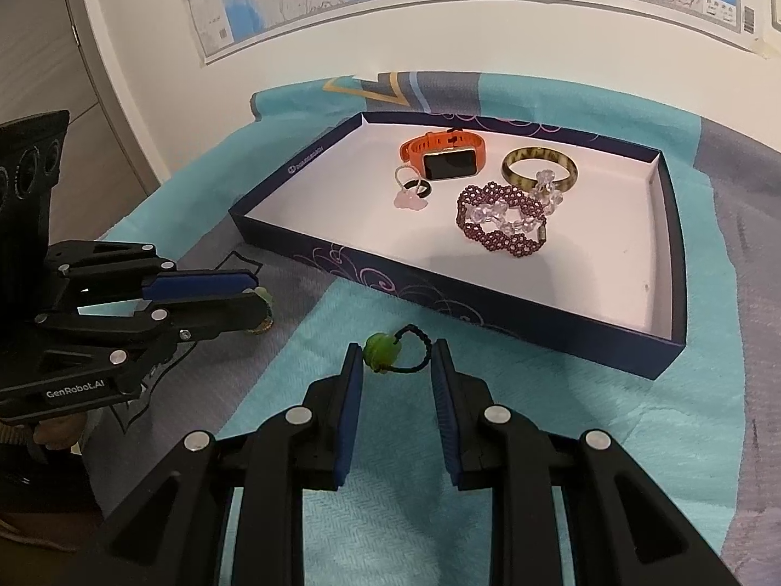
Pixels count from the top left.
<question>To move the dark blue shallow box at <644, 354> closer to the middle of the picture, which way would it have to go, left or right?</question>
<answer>Left.</answer>
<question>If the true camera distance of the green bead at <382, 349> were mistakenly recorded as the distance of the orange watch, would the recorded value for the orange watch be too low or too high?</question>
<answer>Too low.</answer>
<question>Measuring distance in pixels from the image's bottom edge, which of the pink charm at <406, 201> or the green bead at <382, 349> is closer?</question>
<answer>The green bead.</answer>
